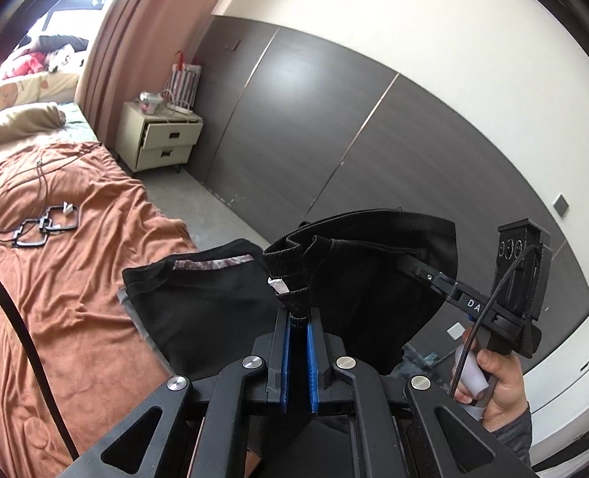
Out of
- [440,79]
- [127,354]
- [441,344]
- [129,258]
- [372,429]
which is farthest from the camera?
[441,344]

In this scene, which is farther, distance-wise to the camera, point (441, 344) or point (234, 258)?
point (441, 344)

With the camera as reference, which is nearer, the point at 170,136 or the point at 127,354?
the point at 127,354

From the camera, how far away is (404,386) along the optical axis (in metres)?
0.065

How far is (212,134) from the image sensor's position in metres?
1.180

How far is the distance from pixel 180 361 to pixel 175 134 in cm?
114.3

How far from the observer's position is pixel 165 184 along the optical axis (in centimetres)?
118.3

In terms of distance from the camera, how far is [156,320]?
26.4 cm

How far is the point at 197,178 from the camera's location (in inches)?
52.09

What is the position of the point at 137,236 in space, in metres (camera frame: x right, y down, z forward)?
(-0.316, -0.008, 0.414)

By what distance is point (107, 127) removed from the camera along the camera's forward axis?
93.4 cm

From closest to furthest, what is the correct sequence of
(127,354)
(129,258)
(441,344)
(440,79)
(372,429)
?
1. (372,429)
2. (127,354)
3. (129,258)
4. (440,79)
5. (441,344)

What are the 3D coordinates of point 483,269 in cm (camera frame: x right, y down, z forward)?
(82.4, 12.2, 81.2)

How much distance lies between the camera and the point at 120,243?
381 mm

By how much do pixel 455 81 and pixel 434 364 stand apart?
134.9 centimetres

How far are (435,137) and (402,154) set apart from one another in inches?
6.29

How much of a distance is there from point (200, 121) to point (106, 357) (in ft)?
4.086

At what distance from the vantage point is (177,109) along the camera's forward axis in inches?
41.01

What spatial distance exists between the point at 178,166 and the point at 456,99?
4.803 feet

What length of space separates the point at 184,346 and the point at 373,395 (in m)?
0.274

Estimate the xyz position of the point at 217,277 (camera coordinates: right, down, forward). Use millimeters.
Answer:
(-122, 60, 369)

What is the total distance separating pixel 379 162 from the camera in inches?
35.23
